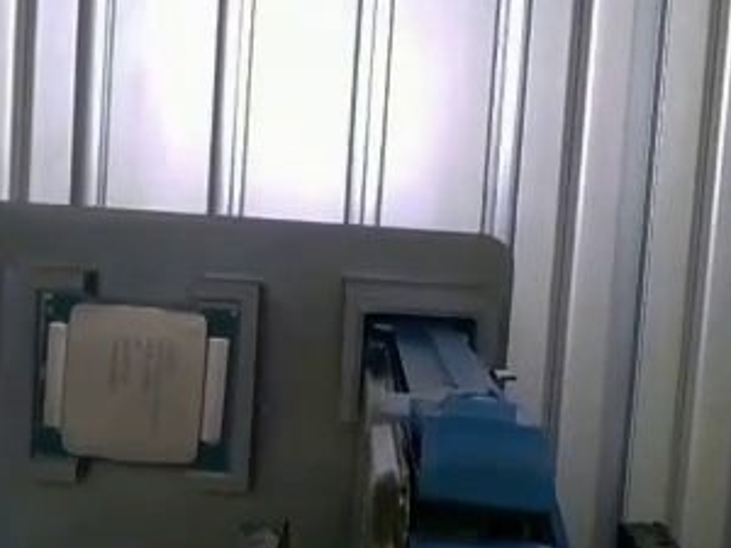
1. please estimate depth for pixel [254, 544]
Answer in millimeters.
137 mm
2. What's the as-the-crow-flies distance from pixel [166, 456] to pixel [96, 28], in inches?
4.8 in
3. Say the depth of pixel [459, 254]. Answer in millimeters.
271 mm
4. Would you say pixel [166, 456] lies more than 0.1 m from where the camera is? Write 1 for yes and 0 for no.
1
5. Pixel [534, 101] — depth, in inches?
10.8 in
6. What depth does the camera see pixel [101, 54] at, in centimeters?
27.4 cm
